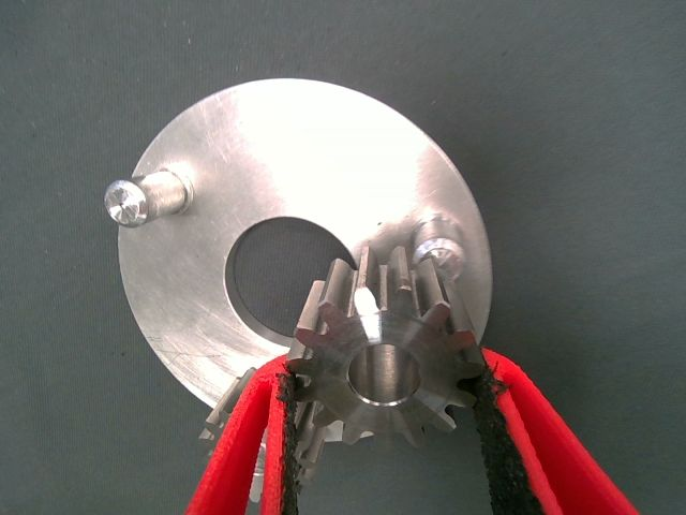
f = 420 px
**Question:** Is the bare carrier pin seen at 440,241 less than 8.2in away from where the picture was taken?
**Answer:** yes

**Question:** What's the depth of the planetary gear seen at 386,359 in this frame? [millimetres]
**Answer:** 89mm

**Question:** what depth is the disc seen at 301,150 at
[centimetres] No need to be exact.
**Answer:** 14cm

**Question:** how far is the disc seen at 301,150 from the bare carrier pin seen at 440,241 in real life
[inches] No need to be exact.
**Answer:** 2in

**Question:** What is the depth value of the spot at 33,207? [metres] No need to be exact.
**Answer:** 0.17m

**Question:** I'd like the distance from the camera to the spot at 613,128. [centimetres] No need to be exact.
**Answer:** 12cm

